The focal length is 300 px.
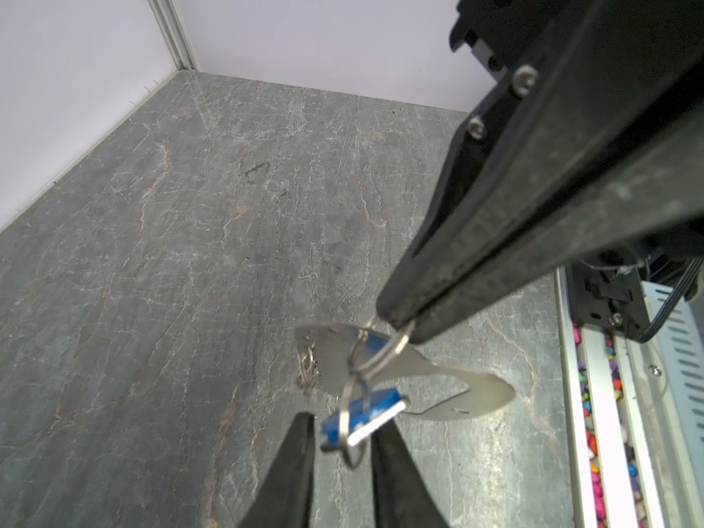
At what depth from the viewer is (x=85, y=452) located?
25.5 cm

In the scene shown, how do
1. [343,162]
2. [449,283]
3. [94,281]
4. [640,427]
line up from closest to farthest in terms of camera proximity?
1. [449,283]
2. [640,427]
3. [94,281]
4. [343,162]

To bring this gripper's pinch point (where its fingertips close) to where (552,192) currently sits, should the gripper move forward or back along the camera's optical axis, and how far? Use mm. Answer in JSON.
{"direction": "back", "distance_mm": 37}

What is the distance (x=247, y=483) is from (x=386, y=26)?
619 millimetres

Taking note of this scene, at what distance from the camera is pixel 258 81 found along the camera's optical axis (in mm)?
582

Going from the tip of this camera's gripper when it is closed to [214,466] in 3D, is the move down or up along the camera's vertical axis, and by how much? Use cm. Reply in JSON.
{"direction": "down", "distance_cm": 11.4}

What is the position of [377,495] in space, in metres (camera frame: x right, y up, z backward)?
(0.007, -0.060, -0.084)

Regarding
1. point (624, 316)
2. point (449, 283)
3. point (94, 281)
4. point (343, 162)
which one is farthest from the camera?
point (343, 162)

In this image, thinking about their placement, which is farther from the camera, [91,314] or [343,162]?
[343,162]

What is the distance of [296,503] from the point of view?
0.207 ft

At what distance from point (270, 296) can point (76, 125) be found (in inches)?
18.38

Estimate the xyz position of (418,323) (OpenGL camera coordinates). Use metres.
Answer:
(0.014, -0.012, -0.066)

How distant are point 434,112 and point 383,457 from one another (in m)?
0.555

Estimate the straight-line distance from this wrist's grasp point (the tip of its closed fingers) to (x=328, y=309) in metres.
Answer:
0.235

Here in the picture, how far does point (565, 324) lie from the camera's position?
0.328 m

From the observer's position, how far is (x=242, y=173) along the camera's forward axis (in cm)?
44.2

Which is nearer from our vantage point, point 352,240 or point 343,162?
point 352,240

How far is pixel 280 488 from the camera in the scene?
0.211 feet

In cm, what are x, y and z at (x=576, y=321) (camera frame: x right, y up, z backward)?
(23.6, -5.7, -32.8)

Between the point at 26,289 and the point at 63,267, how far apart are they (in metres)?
0.042

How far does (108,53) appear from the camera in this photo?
500mm

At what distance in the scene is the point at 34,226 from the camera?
0.386 metres

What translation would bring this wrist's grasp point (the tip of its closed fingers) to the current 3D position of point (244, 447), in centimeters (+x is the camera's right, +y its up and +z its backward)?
(-9.0, -10.2, -16.6)

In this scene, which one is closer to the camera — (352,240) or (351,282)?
(351,282)

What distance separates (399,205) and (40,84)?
1.847 feet

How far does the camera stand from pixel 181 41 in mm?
608

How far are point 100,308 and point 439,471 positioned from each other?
386 mm
